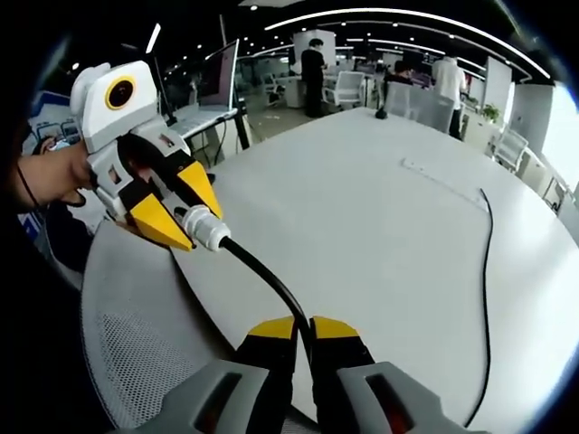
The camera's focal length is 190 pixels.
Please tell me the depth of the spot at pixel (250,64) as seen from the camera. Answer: 146.9 in
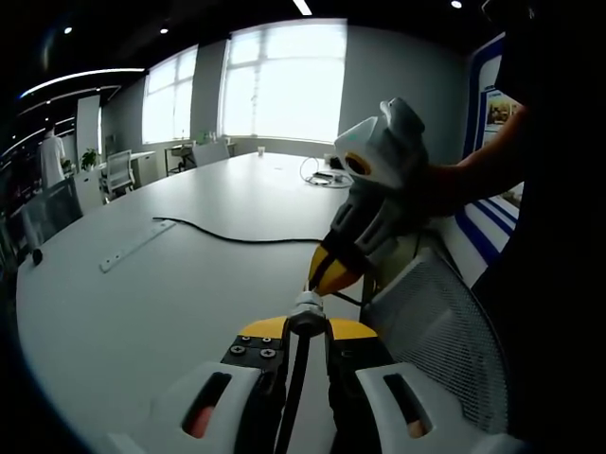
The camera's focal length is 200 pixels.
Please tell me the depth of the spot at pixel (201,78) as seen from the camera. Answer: 87.9 in
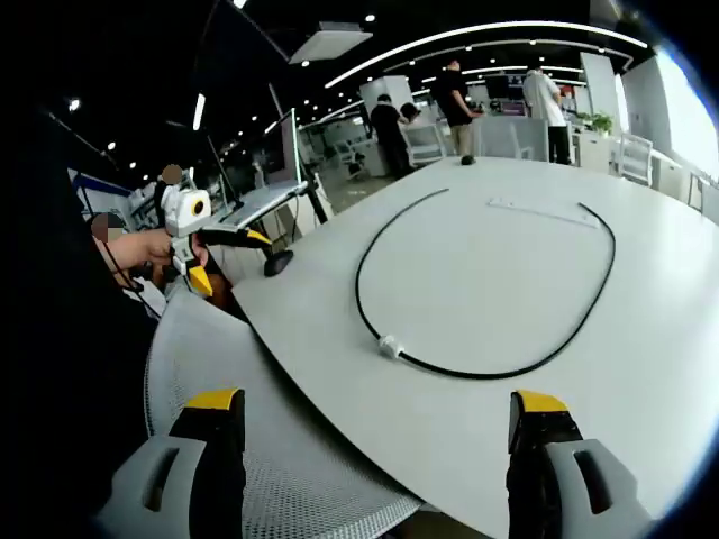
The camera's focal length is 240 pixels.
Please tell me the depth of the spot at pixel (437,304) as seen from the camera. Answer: 12.8 in
